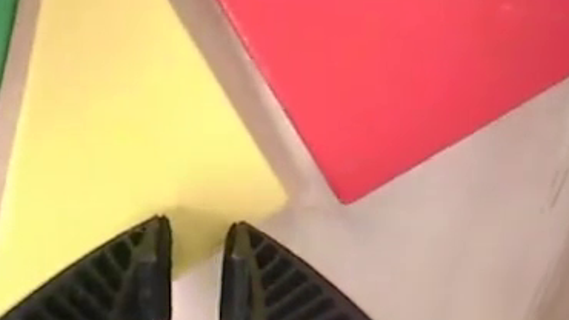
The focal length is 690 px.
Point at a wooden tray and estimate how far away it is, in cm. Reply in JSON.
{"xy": [499, 257], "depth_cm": 13.5}
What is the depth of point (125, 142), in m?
0.12
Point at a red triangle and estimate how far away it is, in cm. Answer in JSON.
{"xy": [392, 37], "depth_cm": 12.0}
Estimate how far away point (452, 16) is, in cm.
12.0
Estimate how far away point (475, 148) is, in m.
0.13
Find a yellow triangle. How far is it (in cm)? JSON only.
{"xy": [129, 134], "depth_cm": 12.0}
